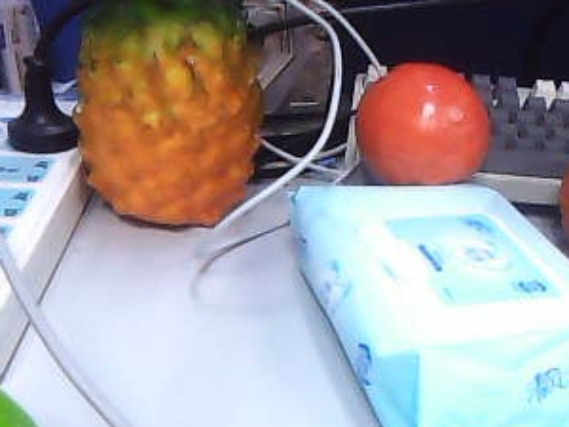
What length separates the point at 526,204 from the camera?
0.557 meters

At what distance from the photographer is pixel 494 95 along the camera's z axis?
24.76 inches

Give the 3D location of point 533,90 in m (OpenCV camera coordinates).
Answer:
(0.185, -0.093, 0.629)

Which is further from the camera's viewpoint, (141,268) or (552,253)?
(141,268)

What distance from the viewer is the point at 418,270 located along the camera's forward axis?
39.6cm

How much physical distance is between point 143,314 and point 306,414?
11.1 centimetres

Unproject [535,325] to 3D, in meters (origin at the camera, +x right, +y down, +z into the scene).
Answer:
(0.107, 0.048, 0.356)

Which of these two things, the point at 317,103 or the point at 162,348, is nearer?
the point at 162,348

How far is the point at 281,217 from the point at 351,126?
7.8 cm

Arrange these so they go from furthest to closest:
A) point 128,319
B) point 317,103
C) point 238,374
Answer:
point 317,103, point 128,319, point 238,374

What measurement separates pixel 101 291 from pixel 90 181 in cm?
8.9

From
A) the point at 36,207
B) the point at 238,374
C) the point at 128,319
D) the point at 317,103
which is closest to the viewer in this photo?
the point at 238,374

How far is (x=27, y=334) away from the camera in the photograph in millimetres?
421

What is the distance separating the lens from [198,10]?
484 mm

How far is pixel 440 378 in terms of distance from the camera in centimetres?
32.4

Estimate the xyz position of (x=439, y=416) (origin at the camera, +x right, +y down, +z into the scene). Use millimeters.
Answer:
(58, 77, 316)

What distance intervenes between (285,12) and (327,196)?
143mm

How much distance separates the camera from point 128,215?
1.702 feet

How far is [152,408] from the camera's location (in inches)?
14.63

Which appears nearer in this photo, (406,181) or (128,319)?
(128,319)

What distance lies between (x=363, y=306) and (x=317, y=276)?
0.052m

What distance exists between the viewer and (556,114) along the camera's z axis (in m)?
0.591

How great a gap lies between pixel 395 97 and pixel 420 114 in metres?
0.017
